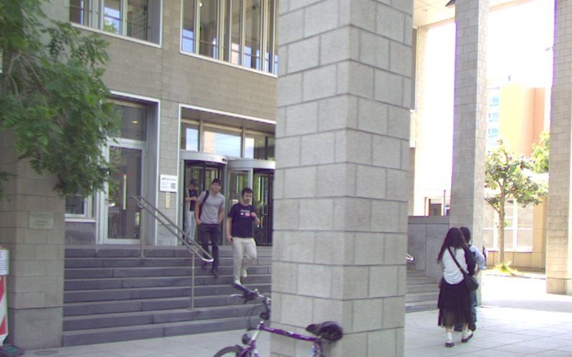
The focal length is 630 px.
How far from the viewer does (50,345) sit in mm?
7886

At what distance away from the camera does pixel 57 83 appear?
576 centimetres

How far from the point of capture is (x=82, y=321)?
854 centimetres

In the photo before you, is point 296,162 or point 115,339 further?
point 115,339

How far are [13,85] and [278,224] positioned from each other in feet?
15.2

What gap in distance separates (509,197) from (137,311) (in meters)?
33.0

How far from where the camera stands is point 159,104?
1568 centimetres

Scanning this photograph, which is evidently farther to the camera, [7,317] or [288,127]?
[7,317]

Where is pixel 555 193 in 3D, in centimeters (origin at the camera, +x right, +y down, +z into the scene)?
(802, 47, 1946)

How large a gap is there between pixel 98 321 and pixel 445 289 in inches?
194

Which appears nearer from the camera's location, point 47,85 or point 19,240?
point 47,85

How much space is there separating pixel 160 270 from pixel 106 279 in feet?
4.13

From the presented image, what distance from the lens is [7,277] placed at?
7.83 meters

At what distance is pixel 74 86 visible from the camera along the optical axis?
6507 millimetres

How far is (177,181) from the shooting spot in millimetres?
15843

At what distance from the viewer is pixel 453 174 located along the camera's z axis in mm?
15798

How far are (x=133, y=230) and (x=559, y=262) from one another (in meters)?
12.5

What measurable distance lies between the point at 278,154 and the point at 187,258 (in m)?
7.86

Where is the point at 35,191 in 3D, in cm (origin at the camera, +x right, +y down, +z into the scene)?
(-320, 15, 791)

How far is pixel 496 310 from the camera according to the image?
13920 mm

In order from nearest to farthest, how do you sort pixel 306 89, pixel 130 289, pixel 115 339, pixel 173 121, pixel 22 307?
pixel 306 89
pixel 22 307
pixel 115 339
pixel 130 289
pixel 173 121

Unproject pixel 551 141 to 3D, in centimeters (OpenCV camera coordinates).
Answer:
(791, -100, 1962)

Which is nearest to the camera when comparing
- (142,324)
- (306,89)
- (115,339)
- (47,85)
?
(306,89)
